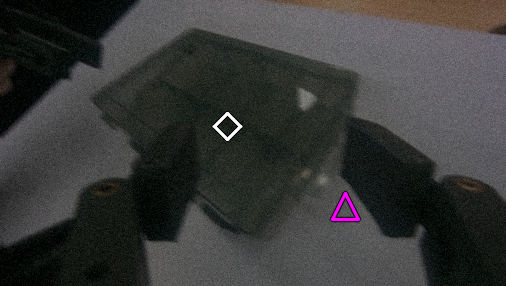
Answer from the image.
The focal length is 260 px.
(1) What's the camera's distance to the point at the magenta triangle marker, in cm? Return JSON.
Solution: {"estimate_cm": 18.7}
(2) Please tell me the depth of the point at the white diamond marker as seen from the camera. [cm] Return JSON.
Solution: {"estimate_cm": 22.4}
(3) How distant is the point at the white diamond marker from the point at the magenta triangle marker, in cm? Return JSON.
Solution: {"estimate_cm": 11.4}
